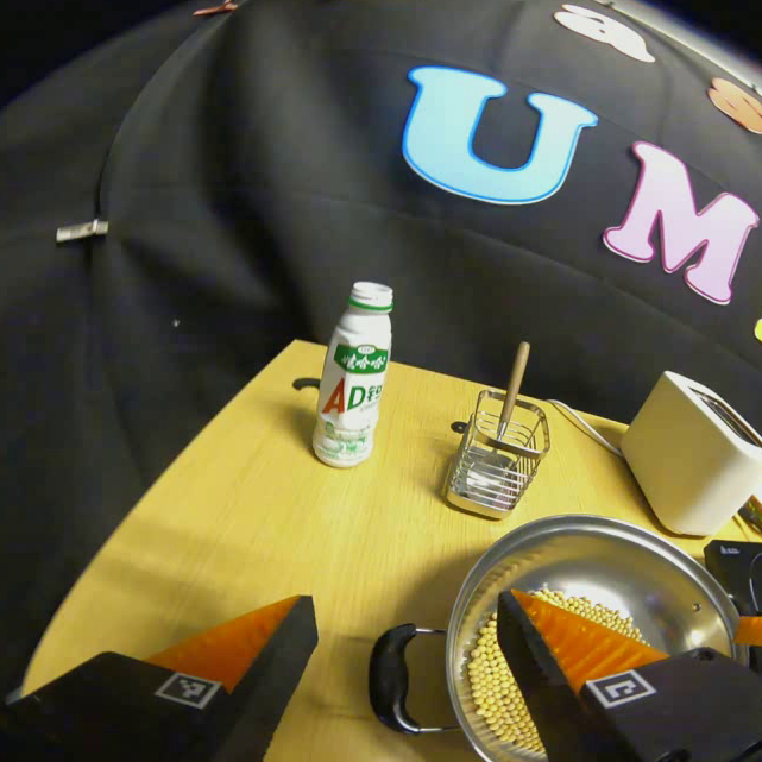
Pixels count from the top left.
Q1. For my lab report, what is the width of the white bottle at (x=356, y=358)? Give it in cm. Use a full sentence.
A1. The real-world width of the white bottle at (x=356, y=358) is close to 5.6 centimetres.

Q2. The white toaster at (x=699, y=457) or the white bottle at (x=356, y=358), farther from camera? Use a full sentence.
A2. In this photo, of the white toaster at (x=699, y=457) and the white bottle at (x=356, y=358), the more distant one is the white toaster.

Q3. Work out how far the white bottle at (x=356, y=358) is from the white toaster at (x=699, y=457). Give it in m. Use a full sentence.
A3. Measured point to point, the white bottle at (x=356, y=358) and the white toaster at (x=699, y=457) are 0.412 metres apart.

